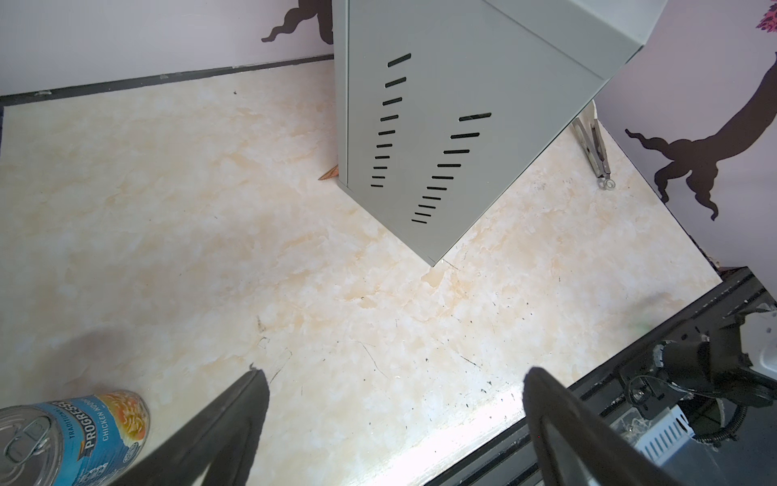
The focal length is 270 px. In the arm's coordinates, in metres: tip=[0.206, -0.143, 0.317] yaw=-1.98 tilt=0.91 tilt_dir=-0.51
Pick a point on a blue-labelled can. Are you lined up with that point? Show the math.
Blue-labelled can: at (71, 438)
Going straight down, the gripper lands at: (361, 374)
Gap right in the picture ≈ -0.245 m
Gap up in the picture ≈ -0.041 m
Picture right, in the arm's axes = (cos(yaw), sin(yaw)) = (cos(-1.98), sin(-1.98)) = (-0.398, -0.917)
Picture up, in the arm's axes = (-sin(yaw), cos(yaw)) = (0.917, -0.398)
Move = gap right * picture right + gap up * picture up = -0.245 * (-0.398, -0.917) + (-0.041) * (0.917, -0.398) = (0.060, 0.241) m
Goal = tip + move = (0.206, -0.143) + (0.060, 0.241) = (0.266, 0.098) m
Length of the move = sqrt(0.060^2 + 0.241^2) = 0.248 m
Lined up (within 0.02 m)? 0.248 >= 0.02, so no
